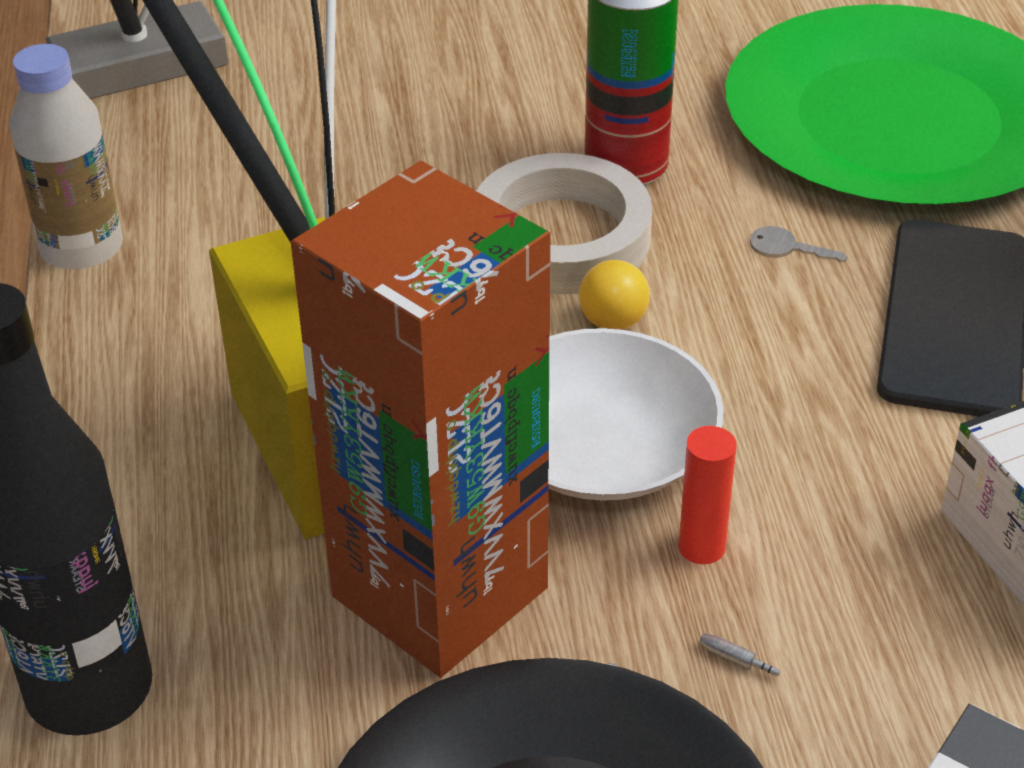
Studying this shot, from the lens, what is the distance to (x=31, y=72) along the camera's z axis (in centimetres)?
99.1

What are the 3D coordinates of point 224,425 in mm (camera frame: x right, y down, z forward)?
(-155, 22, 973)

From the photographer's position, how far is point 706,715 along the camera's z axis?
807mm

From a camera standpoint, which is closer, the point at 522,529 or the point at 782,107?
the point at 522,529

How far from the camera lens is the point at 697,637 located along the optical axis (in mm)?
863

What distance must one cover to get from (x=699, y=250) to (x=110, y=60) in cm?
41.5

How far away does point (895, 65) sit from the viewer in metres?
1.22

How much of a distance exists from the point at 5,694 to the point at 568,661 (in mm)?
263

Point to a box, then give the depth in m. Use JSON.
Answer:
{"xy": [429, 408], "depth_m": 0.729}

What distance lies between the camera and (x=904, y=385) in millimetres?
979

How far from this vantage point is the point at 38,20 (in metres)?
2.51

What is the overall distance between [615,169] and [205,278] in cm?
25.5

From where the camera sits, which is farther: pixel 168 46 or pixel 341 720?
pixel 168 46

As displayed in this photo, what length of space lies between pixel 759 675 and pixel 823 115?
18.11 inches

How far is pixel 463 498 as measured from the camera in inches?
30.84

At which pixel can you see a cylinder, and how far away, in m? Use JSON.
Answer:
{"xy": [706, 494], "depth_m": 0.863}

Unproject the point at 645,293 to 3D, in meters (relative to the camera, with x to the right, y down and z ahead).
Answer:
(0.074, -0.051, 1.008)

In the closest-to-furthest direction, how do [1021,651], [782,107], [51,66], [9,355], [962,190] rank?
[9,355] → [1021,651] → [51,66] → [962,190] → [782,107]

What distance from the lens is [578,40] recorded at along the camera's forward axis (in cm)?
125.0
